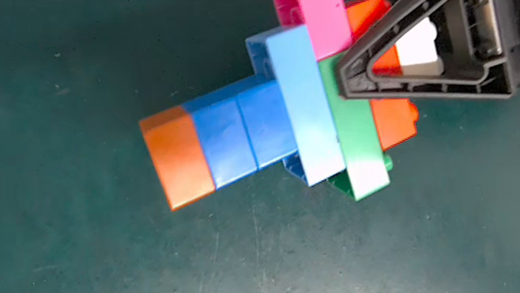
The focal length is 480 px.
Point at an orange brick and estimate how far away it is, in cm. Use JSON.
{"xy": [170, 129], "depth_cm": 18.1}
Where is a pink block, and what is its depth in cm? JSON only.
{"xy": [308, 3], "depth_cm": 19.6}
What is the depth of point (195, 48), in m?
0.268
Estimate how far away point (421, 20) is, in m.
0.201
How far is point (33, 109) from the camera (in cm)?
23.9
